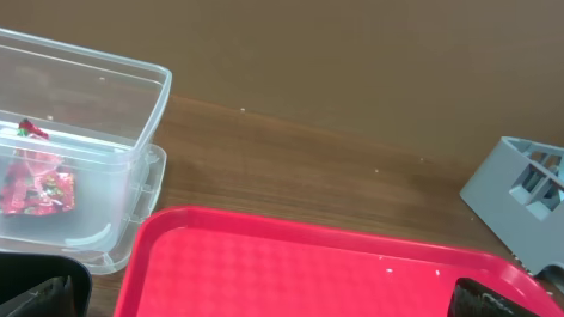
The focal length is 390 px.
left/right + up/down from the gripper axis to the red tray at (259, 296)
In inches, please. 0.1 inches left and 6.2 inches down
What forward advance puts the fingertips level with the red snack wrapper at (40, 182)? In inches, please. 6.1 inches
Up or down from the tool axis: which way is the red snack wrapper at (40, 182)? down
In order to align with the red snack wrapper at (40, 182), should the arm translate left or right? left
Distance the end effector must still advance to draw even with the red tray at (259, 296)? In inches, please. 6.2 inches
